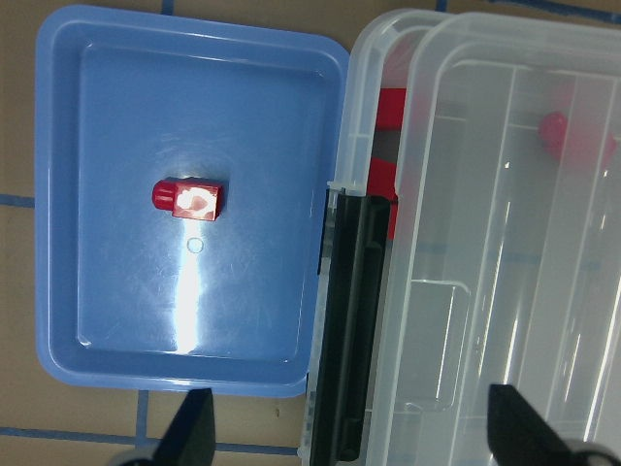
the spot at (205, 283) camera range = 43.5 centimetres
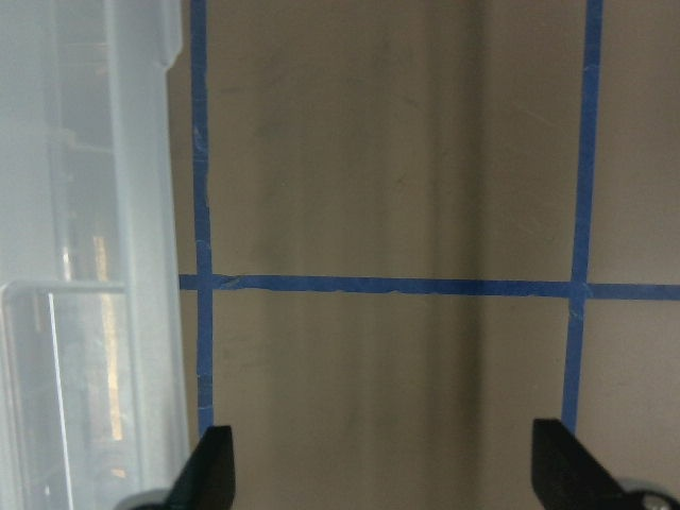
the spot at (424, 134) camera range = 30.5 centimetres
